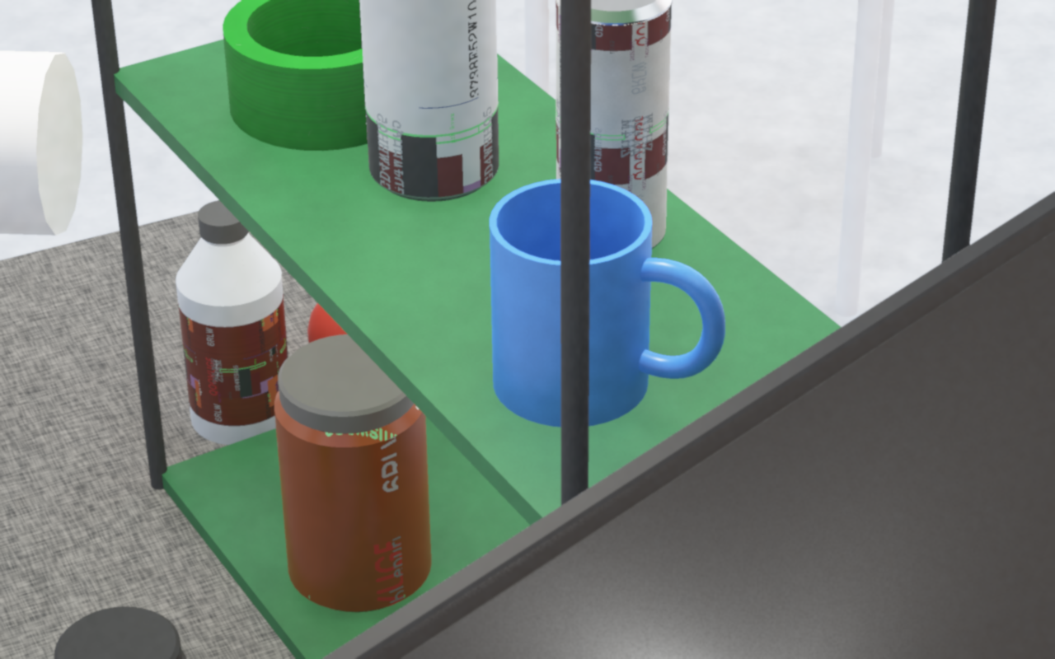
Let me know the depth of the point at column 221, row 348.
around 4.9 ft

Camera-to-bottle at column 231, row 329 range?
around 4.8 ft

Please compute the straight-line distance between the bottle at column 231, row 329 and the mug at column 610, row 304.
around 1.6 ft

